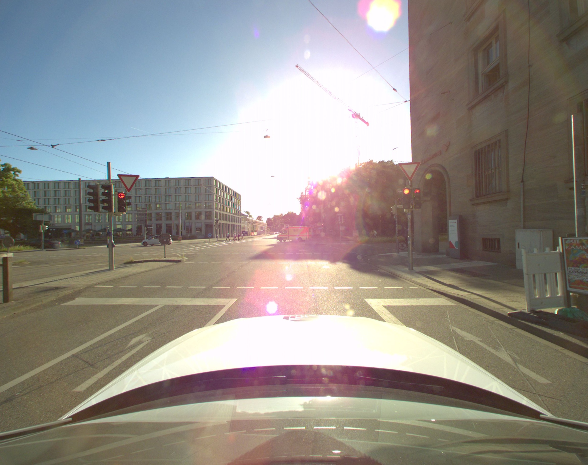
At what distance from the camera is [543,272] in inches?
145

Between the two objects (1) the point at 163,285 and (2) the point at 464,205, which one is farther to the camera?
(2) the point at 464,205

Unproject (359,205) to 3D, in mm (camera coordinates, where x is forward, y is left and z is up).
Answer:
(42118, -11714, 4795)

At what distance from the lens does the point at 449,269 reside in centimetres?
793

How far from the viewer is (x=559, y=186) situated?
6.29 meters

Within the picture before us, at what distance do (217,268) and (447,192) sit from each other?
38.3 feet

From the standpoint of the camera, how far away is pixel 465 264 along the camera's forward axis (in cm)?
862

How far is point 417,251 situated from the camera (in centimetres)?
1412

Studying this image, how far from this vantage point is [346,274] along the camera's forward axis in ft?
26.5

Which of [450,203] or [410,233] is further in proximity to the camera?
[410,233]

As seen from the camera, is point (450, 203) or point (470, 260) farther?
point (450, 203)

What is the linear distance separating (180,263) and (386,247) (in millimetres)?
16281

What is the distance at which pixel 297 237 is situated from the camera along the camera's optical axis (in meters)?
38.0

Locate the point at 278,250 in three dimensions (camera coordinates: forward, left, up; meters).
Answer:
(18.45, 1.62, -1.61)

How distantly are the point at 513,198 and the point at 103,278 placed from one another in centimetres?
1447

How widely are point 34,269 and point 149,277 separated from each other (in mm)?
7874

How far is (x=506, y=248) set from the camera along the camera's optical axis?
7970 millimetres

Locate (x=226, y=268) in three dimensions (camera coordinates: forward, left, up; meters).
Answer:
(9.33, 3.03, -1.58)

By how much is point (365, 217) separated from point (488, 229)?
113 feet

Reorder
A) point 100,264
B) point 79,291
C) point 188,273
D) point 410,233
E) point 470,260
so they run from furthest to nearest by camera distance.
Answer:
point 410,233
point 100,264
point 470,260
point 188,273
point 79,291

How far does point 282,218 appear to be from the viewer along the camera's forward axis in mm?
76415

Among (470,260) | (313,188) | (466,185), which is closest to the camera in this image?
(470,260)

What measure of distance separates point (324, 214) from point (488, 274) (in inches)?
1543
